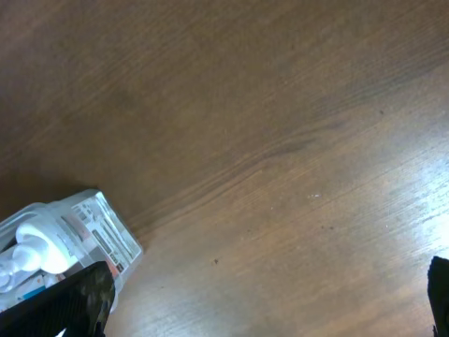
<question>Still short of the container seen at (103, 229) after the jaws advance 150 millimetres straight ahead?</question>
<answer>yes</answer>
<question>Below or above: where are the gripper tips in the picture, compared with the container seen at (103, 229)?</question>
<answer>below</answer>
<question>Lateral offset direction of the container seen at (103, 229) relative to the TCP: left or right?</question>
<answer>left</answer>
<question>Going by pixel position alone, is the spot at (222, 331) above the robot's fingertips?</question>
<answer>no</answer>
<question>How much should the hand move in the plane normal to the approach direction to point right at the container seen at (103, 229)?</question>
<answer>182 millimetres to the left, 140 millimetres down</answer>
